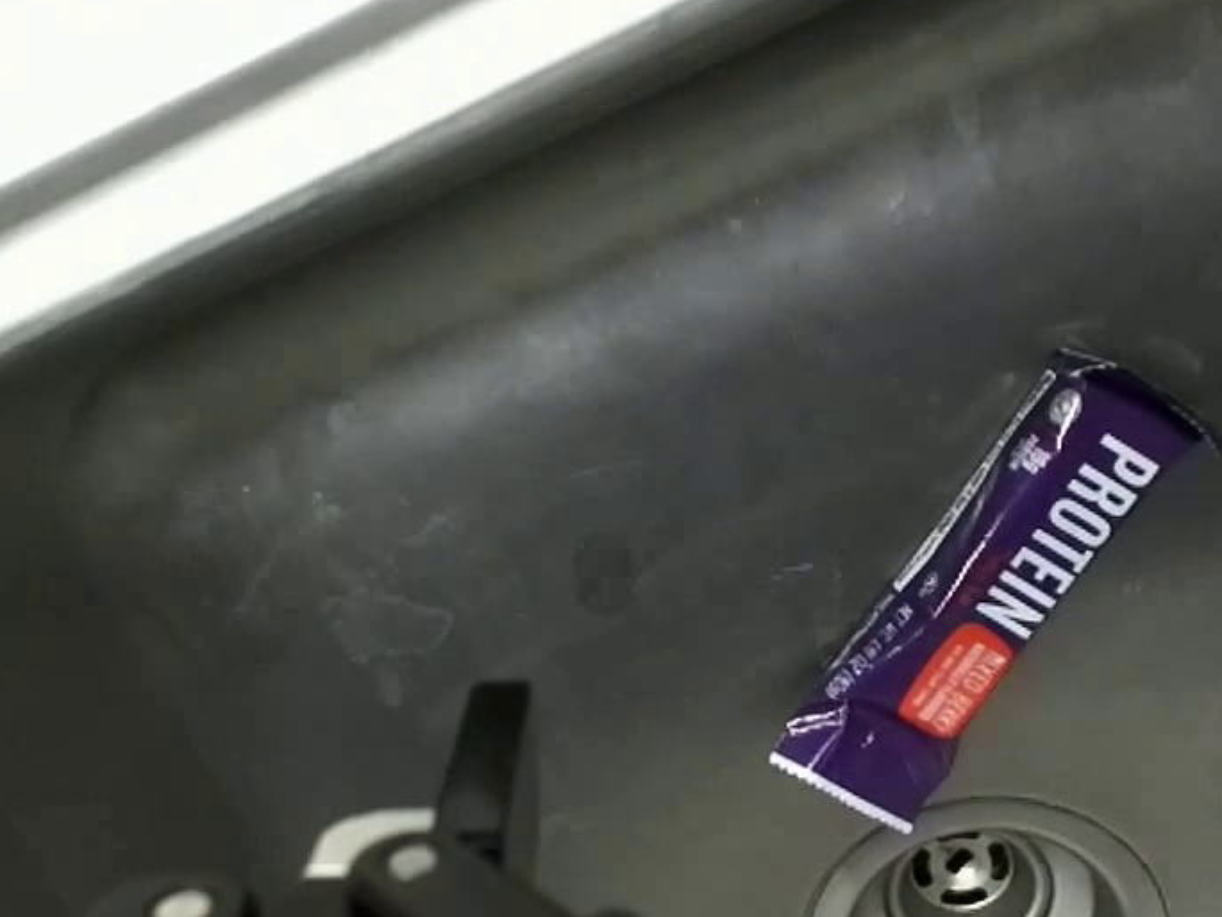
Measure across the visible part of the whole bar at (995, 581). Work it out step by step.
Real size ≈ 13.8 cm
Edges: (832, 794), (1148, 383)
Size in the image = √((1148 − 832)² + (794 − 383)²) = 518 px
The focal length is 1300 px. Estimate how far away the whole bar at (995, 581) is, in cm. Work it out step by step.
Distance from the camera = focal length × real size / size in the image = 1300 × 13.8 / 518 = 34.6 cm
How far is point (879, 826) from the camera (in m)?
0.40
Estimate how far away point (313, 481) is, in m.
0.36
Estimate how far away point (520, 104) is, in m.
0.21
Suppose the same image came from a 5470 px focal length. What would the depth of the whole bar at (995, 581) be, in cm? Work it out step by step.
Distance from the camera = focal length × real size / size in the image = 5470 × 13.8 / 518 = 145.7 cm
